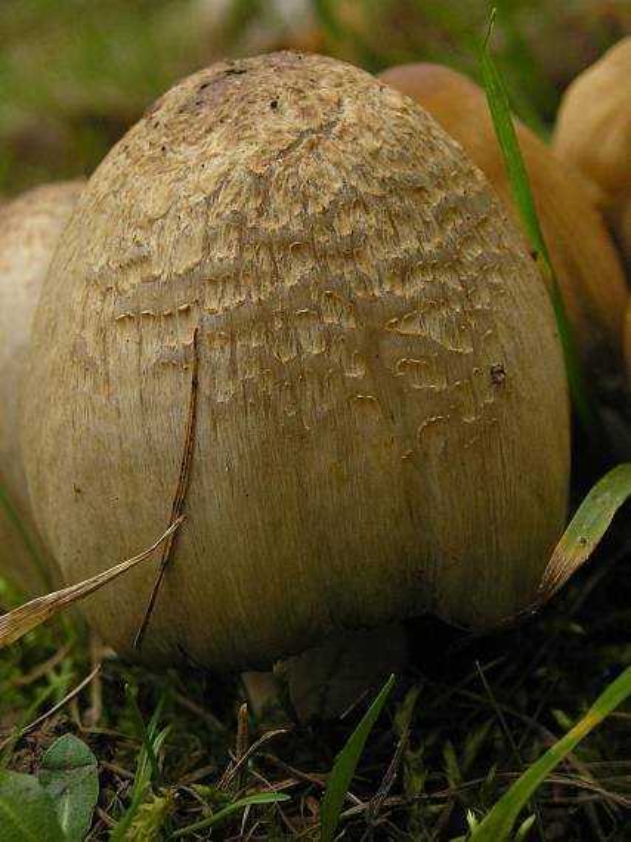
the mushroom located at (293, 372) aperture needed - 5.7cm
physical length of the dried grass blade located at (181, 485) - 3.1cm
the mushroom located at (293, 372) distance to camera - 14.5cm
